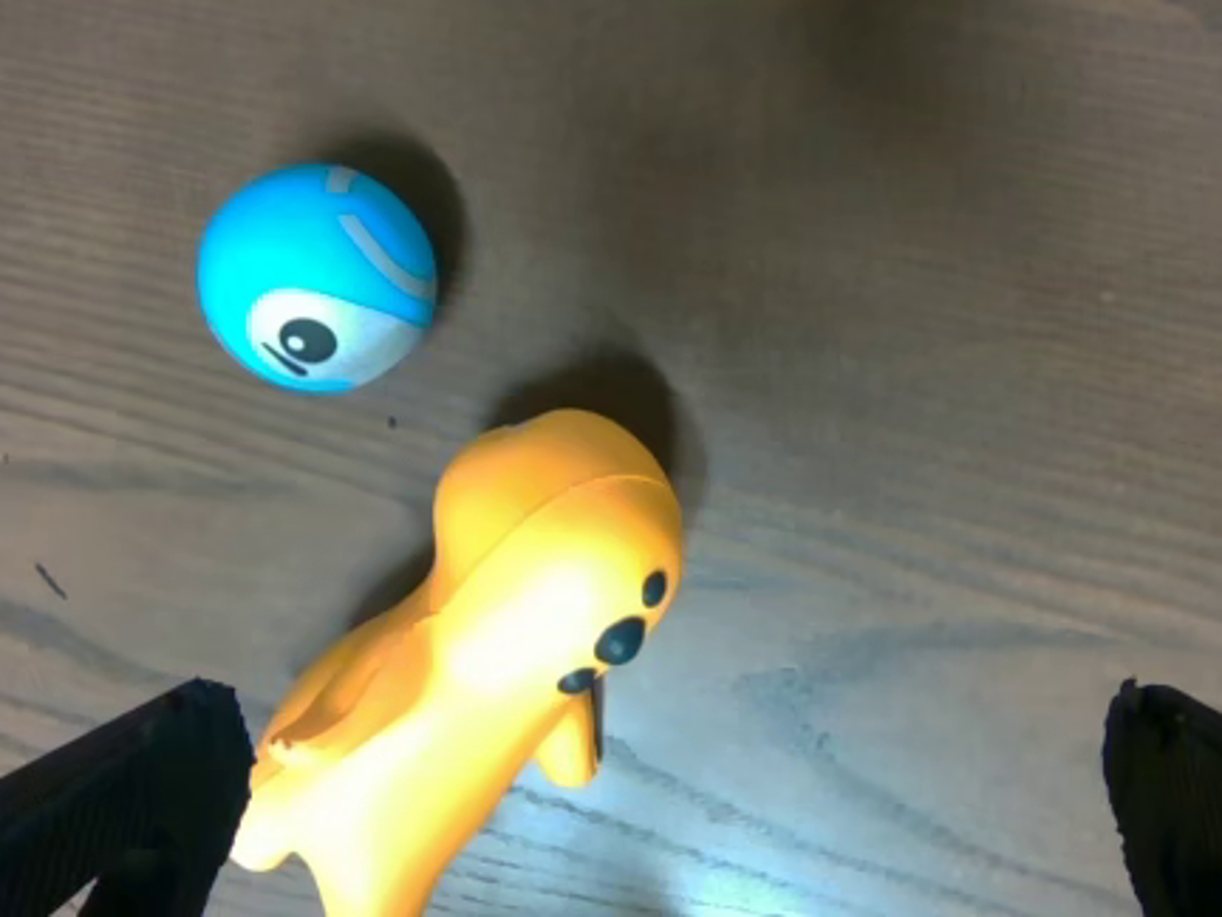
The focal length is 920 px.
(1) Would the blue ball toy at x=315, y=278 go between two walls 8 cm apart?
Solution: Yes
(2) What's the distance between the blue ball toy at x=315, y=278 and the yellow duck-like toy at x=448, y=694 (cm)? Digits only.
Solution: 10.1
